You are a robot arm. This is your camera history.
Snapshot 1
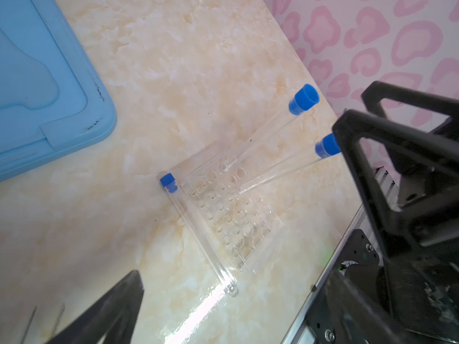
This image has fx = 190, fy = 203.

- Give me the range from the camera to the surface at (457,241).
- around 83mm
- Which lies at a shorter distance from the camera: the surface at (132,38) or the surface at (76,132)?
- the surface at (76,132)
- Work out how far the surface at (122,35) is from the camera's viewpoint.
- around 276mm
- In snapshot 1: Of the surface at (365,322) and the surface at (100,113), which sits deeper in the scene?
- the surface at (100,113)
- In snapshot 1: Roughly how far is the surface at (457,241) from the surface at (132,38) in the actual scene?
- around 376mm
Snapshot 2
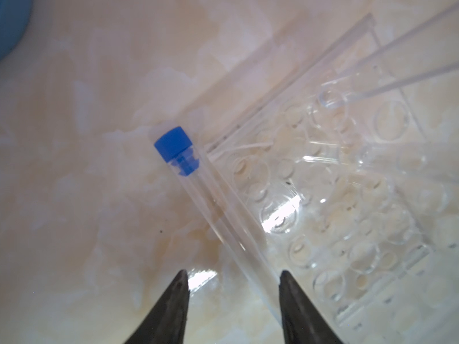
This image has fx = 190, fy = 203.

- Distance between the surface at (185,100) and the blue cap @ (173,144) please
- around 23mm
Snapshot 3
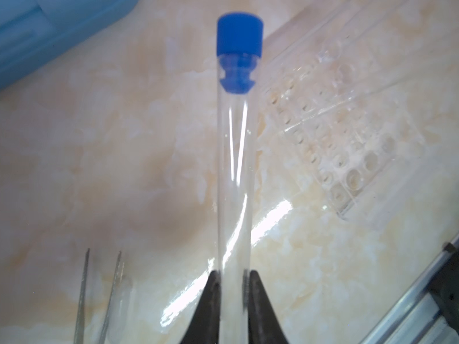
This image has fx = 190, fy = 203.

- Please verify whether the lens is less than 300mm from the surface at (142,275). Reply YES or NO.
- YES
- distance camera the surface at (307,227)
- around 163mm
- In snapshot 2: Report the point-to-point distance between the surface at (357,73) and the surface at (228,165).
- around 85mm
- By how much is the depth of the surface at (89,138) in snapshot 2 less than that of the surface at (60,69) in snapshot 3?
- 31mm
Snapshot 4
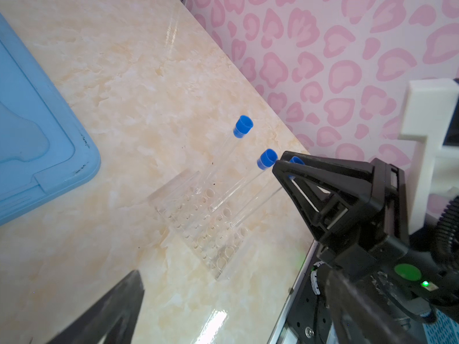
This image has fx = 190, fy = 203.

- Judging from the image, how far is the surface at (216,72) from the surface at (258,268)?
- around 434mm
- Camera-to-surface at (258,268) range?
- around 314mm
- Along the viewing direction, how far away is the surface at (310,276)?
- around 341mm
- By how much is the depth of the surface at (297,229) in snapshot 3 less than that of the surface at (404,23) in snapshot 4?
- 202mm
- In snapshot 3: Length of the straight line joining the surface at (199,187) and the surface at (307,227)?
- around 96mm
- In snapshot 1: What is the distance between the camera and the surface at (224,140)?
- around 299mm
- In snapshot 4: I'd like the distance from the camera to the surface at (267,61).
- around 555mm
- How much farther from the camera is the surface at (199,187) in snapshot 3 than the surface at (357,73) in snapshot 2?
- 42mm
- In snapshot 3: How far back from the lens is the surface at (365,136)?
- around 172mm
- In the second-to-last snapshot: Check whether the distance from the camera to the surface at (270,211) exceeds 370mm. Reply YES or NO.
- NO
